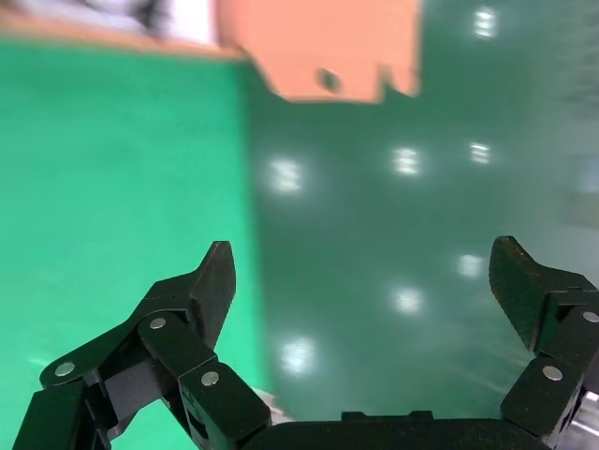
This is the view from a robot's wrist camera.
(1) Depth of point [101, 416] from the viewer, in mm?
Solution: About 93 mm from the camera.
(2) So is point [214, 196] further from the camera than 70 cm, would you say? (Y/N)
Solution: N
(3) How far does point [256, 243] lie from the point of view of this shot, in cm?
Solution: The depth is 49.6 cm.
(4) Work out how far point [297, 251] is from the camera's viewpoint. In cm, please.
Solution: I'd estimate 53.7 cm.
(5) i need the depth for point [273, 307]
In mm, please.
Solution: It's about 519 mm away.
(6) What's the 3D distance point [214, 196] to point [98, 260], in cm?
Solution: It comes to 12.9 cm.
